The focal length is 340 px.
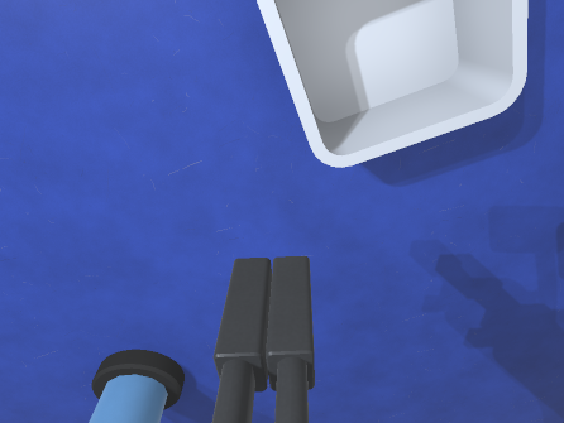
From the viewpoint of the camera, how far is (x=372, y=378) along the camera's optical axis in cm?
40.2

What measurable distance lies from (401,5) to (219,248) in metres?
0.223

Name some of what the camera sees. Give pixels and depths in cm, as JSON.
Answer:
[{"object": "bin", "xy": [392, 23], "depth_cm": 20.9}]

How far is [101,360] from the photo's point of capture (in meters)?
0.377

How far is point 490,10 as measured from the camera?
16.7 centimetres

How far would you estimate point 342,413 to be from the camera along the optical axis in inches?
17.36

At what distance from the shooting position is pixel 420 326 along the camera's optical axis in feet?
1.167

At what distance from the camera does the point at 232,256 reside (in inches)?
12.08

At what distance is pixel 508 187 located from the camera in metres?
0.270

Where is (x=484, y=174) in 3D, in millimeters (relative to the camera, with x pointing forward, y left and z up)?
(264, -165, 29)

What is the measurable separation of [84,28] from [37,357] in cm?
33.2

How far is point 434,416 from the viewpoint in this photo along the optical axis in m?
0.450

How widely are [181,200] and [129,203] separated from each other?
0.040 m

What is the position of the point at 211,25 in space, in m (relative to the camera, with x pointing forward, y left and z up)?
(0.216, 0.041, 0.113)
